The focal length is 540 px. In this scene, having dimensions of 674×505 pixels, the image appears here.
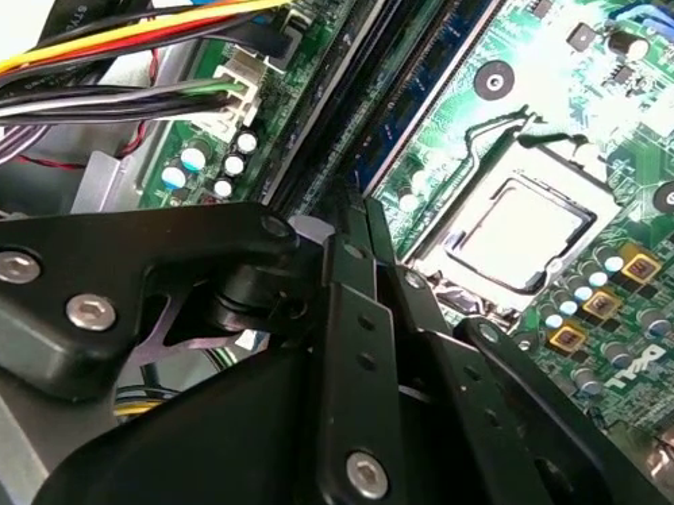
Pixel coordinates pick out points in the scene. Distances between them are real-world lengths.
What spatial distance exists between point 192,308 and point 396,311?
0.142 feet

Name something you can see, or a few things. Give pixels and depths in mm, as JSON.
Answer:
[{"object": "white connector", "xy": [238, 80], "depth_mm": 140}, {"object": "processor socket", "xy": [515, 234], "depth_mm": 185}, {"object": "motherboard", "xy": [616, 107], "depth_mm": 167}]

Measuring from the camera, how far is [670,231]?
190mm

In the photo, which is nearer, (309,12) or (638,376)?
(309,12)

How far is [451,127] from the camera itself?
0.560ft

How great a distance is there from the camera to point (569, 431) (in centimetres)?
9.9

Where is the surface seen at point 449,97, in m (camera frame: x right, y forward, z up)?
(0.034, 0.166, 0.048)

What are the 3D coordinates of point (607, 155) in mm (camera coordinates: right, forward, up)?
(87, 175, 31)

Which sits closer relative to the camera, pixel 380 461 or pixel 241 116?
pixel 380 461

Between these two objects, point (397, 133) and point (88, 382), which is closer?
point (88, 382)

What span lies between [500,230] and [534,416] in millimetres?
90

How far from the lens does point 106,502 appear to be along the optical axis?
0.052 metres

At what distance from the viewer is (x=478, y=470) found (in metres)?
0.073

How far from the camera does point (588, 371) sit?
22.0cm

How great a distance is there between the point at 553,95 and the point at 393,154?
0.169ft

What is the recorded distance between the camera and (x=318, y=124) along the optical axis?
165mm

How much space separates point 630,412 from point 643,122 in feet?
0.433

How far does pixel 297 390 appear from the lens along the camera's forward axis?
0.080 metres
